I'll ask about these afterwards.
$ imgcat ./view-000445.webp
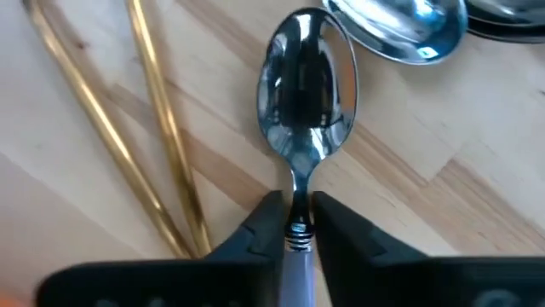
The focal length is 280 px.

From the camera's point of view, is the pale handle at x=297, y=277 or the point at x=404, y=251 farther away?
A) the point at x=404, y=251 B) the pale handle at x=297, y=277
B

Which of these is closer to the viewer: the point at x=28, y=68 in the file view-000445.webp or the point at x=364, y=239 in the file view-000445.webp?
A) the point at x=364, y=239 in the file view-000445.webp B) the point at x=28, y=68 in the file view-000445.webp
A

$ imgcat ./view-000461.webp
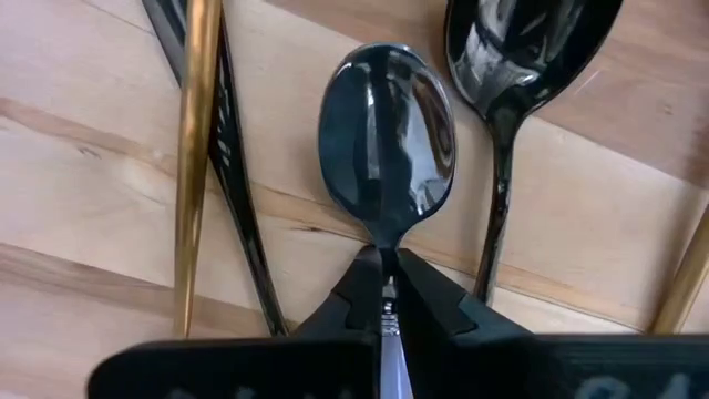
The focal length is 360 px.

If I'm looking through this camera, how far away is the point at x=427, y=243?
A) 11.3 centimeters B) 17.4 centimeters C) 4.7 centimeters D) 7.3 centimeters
A

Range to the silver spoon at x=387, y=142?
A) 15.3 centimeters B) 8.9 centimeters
B

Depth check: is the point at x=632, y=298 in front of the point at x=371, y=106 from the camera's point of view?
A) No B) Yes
A

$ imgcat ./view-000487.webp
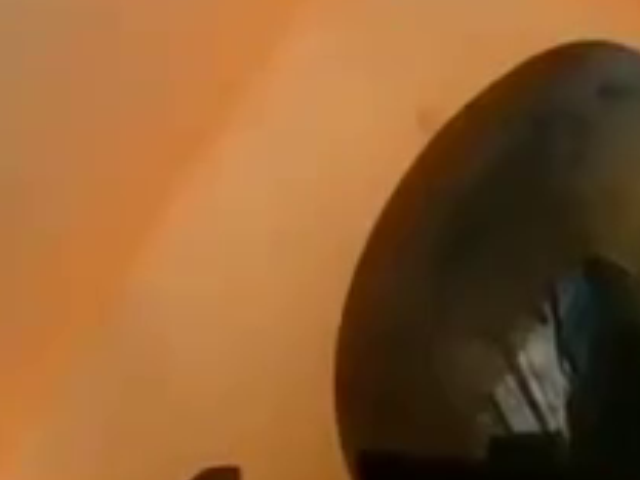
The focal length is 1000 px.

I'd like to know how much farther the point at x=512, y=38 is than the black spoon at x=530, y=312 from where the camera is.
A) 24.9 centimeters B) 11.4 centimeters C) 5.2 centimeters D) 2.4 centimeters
C

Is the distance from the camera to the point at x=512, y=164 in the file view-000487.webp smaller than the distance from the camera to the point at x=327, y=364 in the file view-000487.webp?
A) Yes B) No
A

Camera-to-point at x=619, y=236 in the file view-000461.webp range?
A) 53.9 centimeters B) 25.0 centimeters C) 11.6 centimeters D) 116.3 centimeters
C

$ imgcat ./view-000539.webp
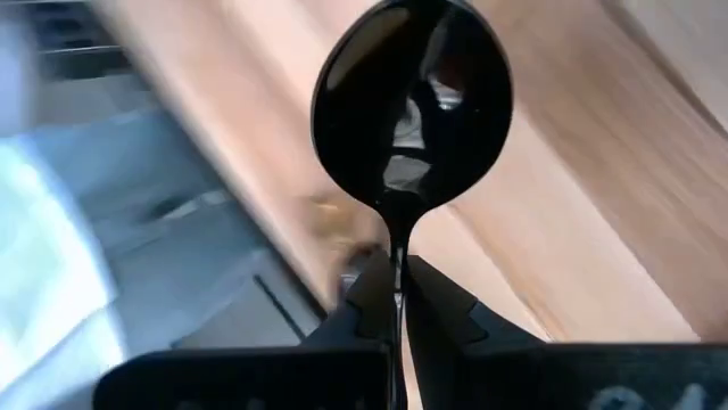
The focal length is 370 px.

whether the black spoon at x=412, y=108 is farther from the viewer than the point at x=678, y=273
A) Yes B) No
B

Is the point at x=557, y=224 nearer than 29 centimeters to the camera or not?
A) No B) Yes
B

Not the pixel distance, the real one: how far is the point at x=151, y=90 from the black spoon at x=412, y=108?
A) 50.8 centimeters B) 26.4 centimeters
B

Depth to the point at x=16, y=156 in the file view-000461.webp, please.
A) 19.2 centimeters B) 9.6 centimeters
B

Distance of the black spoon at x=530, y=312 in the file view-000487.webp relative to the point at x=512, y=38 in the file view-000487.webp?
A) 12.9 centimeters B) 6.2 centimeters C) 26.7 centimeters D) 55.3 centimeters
B

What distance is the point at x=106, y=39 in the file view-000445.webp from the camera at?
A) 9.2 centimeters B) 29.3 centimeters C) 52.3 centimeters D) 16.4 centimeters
A

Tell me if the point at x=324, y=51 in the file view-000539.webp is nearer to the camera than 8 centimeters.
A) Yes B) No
B

